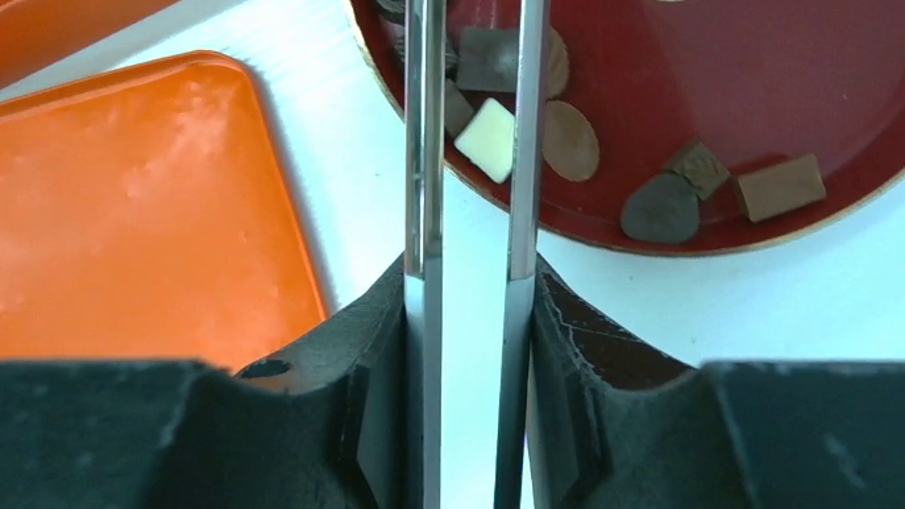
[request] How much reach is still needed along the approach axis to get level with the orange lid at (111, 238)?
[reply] 73 mm
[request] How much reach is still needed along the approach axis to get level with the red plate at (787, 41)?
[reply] 141 mm
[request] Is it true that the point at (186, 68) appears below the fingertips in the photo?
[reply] no
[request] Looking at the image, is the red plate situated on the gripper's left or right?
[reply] right
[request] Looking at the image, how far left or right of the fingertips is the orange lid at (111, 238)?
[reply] left 173 mm
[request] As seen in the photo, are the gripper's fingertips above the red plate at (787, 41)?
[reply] no
